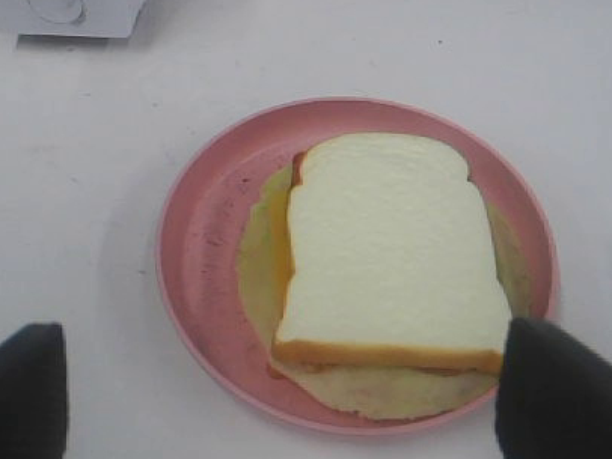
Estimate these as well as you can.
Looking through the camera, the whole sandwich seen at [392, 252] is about 366 millimeters away.
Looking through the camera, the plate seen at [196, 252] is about 417 millimeters away.
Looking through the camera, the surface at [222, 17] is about 551 millimeters away.
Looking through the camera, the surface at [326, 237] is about 370 millimeters away.
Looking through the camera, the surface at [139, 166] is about 462 millimeters away.
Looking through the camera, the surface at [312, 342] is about 341 millimeters away.
